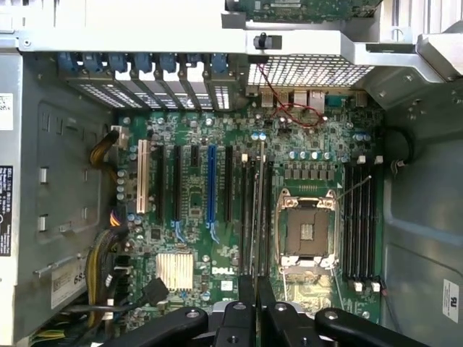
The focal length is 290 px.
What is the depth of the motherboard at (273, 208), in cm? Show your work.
Real size ≈ 31.0 cm
Endpoints: (125, 213), (381, 205)
Size in the image = √((381 - 125)² + (213 - 205)²) = 256 px
Depth = focal length × real size / size in the image = 290 × 31.0 / 256 = 35.1 cm
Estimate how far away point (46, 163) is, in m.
0.228
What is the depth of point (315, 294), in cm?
34.5
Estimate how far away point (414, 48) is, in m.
0.210
